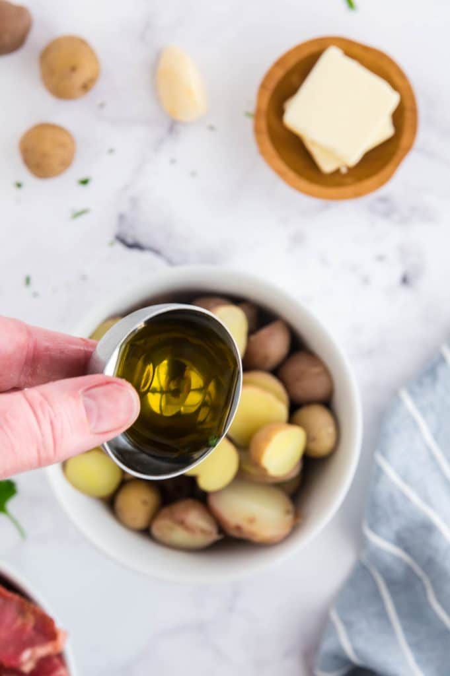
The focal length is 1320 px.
the stainless steel measuring cup distance from lens = 51 centimeters
the wooden bowl at [293, 146] z-depth = 64 centimeters
depth at the white ceramic bowl at [315, 484] = 62 centimeters
the point at [376, 162] range from camera = 63 centimeters
the white ceramic bowl at [315, 484] distance from the wooden bowl at [293, 146] = 16 centimeters
estimated depth of the point at [43, 313] = 65 centimeters
distance from the stainless steel measuring cup at [110, 368] to the point at [353, 575] = 22 centimeters
the point at [353, 575] z distance from camera = 66 centimeters
